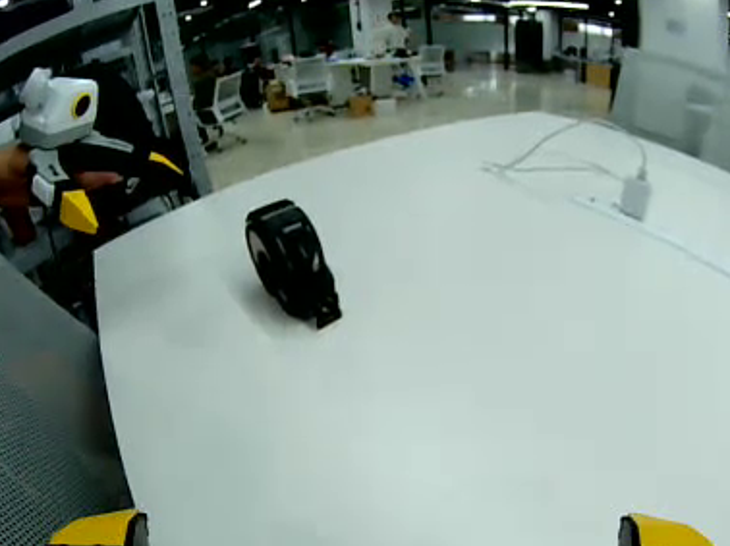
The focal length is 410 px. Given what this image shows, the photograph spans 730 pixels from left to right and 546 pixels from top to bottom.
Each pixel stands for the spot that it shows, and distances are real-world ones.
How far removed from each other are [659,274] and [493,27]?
598.4 cm

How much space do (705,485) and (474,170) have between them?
48.0cm

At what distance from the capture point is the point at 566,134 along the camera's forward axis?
0.692 meters

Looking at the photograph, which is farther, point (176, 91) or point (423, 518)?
point (176, 91)

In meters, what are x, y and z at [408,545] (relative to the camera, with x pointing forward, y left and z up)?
(0.166, -0.020, -0.131)

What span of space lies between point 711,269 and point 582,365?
0.235 metres

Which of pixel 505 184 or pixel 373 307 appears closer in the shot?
pixel 373 307

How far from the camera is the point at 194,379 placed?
27.8 cm

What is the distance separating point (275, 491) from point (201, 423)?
7.6cm

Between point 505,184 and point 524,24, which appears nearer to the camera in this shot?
point 505,184

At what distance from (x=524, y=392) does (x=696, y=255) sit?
0.292 metres

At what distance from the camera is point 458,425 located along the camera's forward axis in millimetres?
222

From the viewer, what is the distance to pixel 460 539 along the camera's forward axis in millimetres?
164

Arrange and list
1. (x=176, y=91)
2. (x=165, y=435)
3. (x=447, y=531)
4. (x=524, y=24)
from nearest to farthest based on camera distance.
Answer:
1. (x=447, y=531)
2. (x=165, y=435)
3. (x=176, y=91)
4. (x=524, y=24)

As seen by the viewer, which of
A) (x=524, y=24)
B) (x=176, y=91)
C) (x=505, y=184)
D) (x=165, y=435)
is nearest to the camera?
(x=165, y=435)

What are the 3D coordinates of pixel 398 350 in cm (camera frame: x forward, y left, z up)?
(27.8, -2.3, -5.3)

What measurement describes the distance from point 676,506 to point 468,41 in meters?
6.155

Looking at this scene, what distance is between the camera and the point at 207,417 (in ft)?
0.807

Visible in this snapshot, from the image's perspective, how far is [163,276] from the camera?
0.426 metres

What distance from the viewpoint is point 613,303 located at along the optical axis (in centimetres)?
29.1

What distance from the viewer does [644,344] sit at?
0.250 metres

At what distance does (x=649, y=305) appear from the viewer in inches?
11.12

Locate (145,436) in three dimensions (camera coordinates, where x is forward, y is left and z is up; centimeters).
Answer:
(23.6, 15.3, -10.8)
